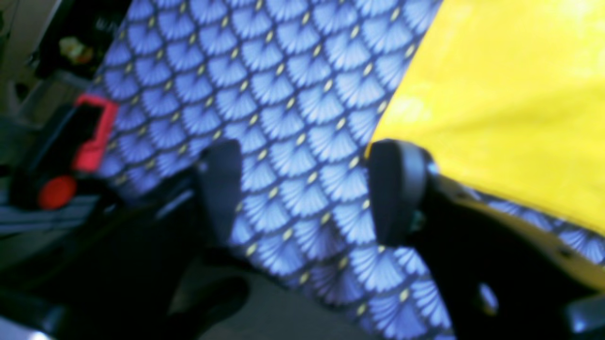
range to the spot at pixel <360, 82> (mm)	169
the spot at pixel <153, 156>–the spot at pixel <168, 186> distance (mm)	137
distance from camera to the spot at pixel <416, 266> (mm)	151
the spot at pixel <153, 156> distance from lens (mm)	194
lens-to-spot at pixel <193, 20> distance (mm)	200
